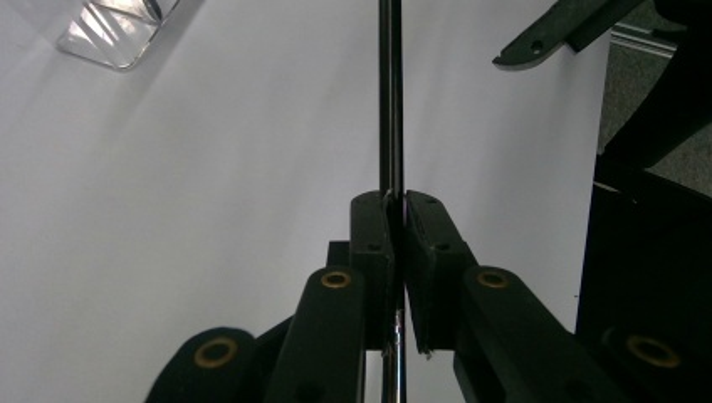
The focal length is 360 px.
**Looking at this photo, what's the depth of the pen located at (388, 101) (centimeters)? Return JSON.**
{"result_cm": 9.1}

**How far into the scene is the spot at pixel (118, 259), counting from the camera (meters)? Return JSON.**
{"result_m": 0.195}

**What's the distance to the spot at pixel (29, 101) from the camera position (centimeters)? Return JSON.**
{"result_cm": 22.8}

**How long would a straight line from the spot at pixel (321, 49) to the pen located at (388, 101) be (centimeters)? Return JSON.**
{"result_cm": 17.8}

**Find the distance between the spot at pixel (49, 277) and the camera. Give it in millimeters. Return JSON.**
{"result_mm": 191}

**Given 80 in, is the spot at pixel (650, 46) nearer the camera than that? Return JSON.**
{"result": true}

